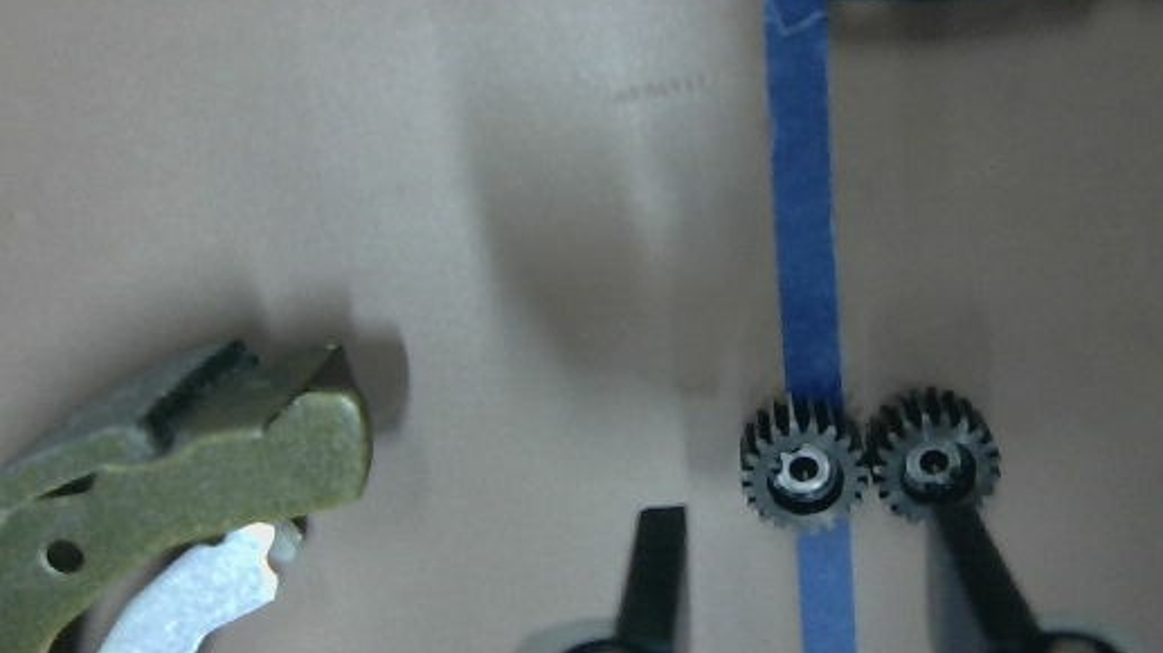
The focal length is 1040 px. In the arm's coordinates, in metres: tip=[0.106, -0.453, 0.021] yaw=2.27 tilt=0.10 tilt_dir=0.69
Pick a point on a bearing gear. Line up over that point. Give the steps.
Bearing gear: at (801, 458)
Going straight down, the gripper lands at: (798, 500)
Error right in the image: about 0.000 m
Error up in the image: about 0.008 m
Image right, in the arm's axes = (cos(yaw), sin(yaw)) = (cos(2.27), sin(2.27)) = (-0.644, 0.765)
Image up, in the arm's axes = (-sin(yaw), cos(yaw)) = (-0.765, -0.644)
Move = error right * image right + error up * image up = 0.000 * (-0.644, 0.765) + 0.008 * (-0.765, -0.644) = (-0.006, -0.005) m
Goal = tip + move = (0.106, -0.453) + (-0.006, -0.005) = (0.100, -0.458) m
Distance to move = sqrt((-0.006)^2 + (-0.005)^2) = 0.008 m
Already lined up (within 0.02 m)? 0.008 < 0.02, so yes
